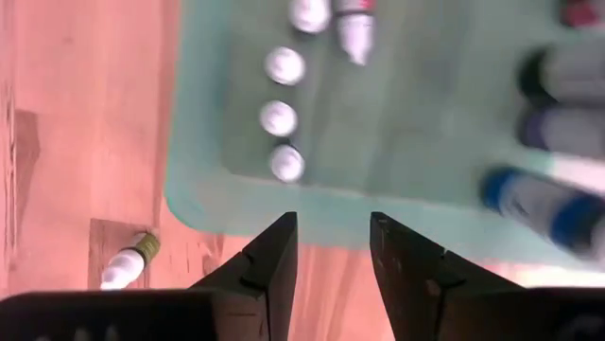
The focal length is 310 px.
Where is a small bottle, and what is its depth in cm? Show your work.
Location: (561, 129)
Edge pixels: (561, 151), (566, 107)
Span in pixels = sqrt((566 - 561)^2 + (151 - 107)^2) = 44 px
True span ≈ 2.5 cm
Distance from the camera = focal length * true span / span in pixels = 310 * 2.5 / 44 = 17.6 cm
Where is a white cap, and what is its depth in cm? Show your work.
Location: (285, 62)
Edge pixels: (267, 57), (303, 75)
Span in pixels = sqrt((303 - 267)^2 + (75 - 57)^2) = 40 px
True span ≈ 2.1 cm
Distance from the camera = focal length * true span / span in pixels = 310 * 2.1 / 40 = 16.3 cm
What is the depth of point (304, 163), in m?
0.203
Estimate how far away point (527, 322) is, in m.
0.039
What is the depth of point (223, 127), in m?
0.193
